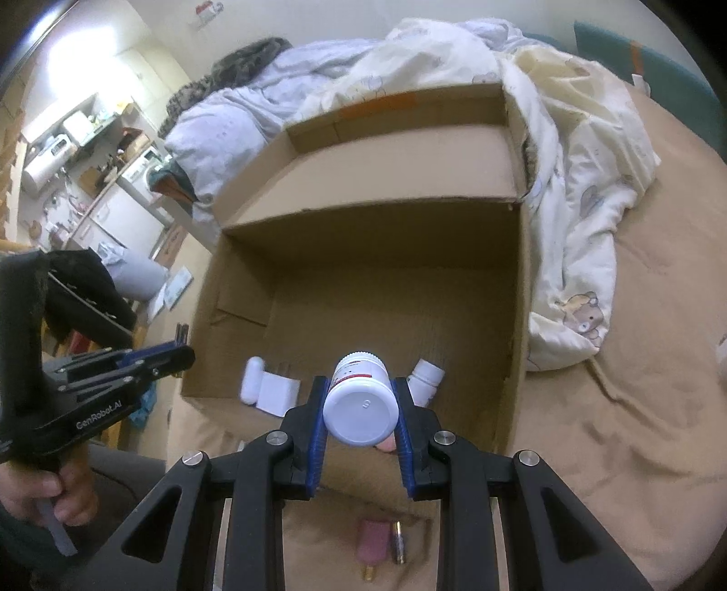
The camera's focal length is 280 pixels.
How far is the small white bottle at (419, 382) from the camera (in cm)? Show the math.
Physical size ≈ 2.7 cm
Edge pixels: (407, 376), (437, 391)
Size in pixels = sqrt((437 - 407)^2 + (391 - 376)^2) = 34 px
Distance from the camera = focal length * physical size / size in pixels = 280 * 2.7 / 34 = 22.2 cm
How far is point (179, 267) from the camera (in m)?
1.666
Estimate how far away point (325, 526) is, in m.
0.205
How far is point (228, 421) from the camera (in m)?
0.210
